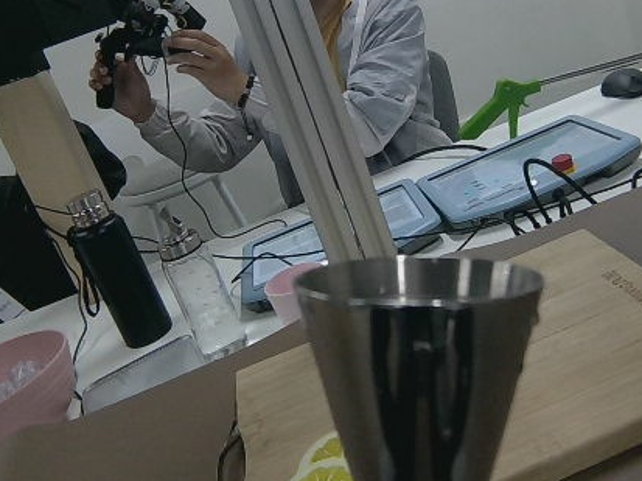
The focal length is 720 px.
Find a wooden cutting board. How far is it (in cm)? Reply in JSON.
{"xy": [630, 361], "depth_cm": 45.9}
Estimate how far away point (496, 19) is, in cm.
268.3
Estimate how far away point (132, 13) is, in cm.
117.0
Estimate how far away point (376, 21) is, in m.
1.464
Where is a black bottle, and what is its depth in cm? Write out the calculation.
Position in the image: (101, 240)
Edge pixels: (92, 281), (140, 257)
Size in pixels = √((140 − 92)² + (281 − 257)²) = 54 px
True size ≈ 7.1 cm
Distance = focal length × true size ÷ size in pixels = 720 × 7.1 ÷ 54 = 94.7 cm
